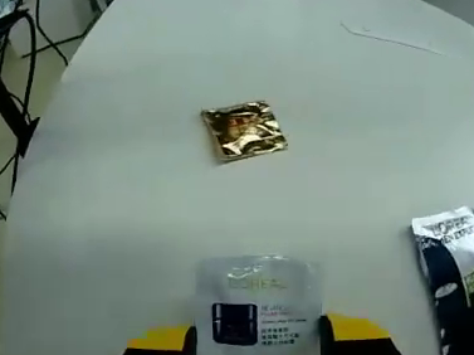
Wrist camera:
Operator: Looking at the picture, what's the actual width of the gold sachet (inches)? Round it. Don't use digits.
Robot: Two inches.
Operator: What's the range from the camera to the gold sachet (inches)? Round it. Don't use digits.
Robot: Nine inches.
